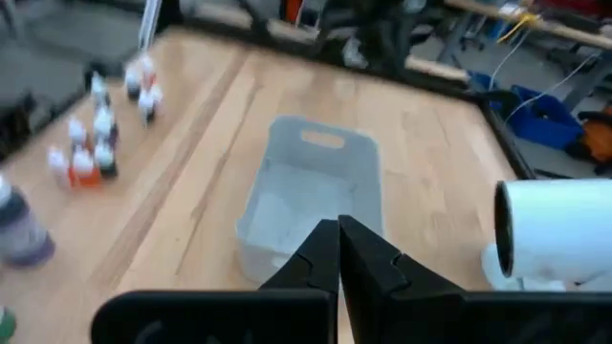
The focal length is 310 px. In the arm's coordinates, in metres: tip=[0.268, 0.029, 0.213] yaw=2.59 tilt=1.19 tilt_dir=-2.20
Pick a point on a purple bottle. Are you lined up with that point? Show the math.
Purple bottle: pixel (26, 243)
Going straight down, the gripper lands: below the picture
Error right in the picture ~ -0.222 m
Error up in the picture ~ 0.086 m
Picture right, in the arm's axes = (cos(yaw), sin(yaw)) = (cos(2.59), sin(2.59)) = (-0.852, 0.524)
Picture up, in the arm's axes = (-sin(yaw), cos(yaw)) = (-0.524, -0.852)
Move = error right * picture right + error up * picture up = -0.222 * (-0.852, 0.524) + 0.086 * (-0.524, -0.852) = (0.144, -0.190) m
Goal = tip + move = (0.268, 0.029) + (0.144, -0.190) = (0.412, -0.161) m
Length of the move = sqrt(0.144**2 + (-0.190)**2) = 0.238 m
Lined up (within 0.02 m)? 0.238 >= 0.02, so no
